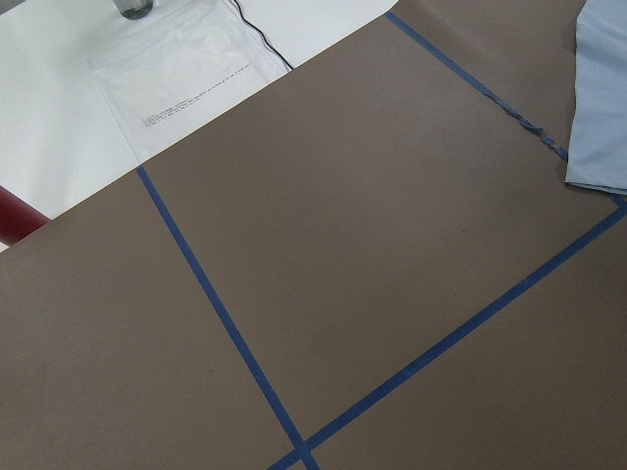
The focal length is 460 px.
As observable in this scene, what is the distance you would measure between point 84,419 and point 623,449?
0.50 meters

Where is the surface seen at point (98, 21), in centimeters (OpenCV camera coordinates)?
(-43.0, -43.2, 90.5)

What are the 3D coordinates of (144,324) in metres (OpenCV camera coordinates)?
(-0.184, 0.094, 0.494)

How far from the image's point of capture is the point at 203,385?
1.493ft

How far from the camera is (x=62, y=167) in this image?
2.489 feet

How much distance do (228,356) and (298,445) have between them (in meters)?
0.11

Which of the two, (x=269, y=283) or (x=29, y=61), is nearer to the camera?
(x=269, y=283)

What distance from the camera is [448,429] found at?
0.40 meters

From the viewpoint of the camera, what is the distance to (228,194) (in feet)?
1.80

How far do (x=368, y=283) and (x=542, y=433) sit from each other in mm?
202

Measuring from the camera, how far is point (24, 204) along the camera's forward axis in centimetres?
62.2

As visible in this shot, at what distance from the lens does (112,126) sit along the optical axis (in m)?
0.78

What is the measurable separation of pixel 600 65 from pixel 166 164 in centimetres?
54.4

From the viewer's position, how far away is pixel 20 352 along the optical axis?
504mm

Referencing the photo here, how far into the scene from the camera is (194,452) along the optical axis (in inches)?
16.91

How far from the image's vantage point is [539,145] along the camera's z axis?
1.669 ft

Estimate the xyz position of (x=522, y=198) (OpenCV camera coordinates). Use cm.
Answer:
(22.2, -4.2, 48.5)

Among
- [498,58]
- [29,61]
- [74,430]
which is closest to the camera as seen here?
[74,430]

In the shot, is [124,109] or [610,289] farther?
[124,109]

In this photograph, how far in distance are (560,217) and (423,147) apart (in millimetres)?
165

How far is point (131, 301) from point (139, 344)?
5.2 cm

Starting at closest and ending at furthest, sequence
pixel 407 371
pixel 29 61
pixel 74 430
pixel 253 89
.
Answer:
pixel 407 371 < pixel 74 430 < pixel 253 89 < pixel 29 61

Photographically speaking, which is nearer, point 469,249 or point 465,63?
point 469,249
